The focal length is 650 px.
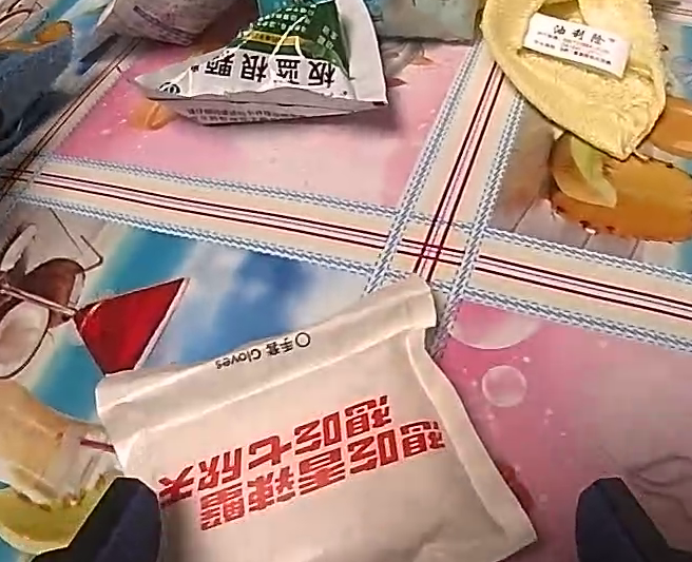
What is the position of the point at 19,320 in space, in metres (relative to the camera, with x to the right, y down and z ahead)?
(-0.093, 0.010, 0.168)

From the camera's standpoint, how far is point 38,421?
14.7 centimetres

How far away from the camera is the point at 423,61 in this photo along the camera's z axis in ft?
0.69

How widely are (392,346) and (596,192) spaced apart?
0.237ft

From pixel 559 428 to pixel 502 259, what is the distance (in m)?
0.05

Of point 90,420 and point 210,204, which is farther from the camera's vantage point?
point 210,204

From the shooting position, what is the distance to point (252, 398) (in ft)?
0.46

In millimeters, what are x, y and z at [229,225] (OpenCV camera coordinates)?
(-32, -15, 177)

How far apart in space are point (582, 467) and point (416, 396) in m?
0.04

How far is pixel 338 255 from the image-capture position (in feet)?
0.54

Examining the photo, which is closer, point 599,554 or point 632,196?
point 599,554

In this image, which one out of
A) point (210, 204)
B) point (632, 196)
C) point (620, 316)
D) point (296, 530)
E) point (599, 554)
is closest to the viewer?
point (599, 554)

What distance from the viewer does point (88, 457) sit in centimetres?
14.0

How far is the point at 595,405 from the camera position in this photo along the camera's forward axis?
130mm

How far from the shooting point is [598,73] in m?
0.18

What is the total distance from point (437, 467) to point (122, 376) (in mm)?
77

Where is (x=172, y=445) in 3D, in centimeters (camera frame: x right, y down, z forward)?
(-3.8, 3.6, 13.5)

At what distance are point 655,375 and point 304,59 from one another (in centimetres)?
13.3

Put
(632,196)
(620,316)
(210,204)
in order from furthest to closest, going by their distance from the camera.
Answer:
(210,204), (632,196), (620,316)

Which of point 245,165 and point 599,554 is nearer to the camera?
point 599,554

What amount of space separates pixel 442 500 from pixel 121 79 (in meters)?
0.20

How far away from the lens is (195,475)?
130 millimetres

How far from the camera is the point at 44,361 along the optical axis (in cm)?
15.8
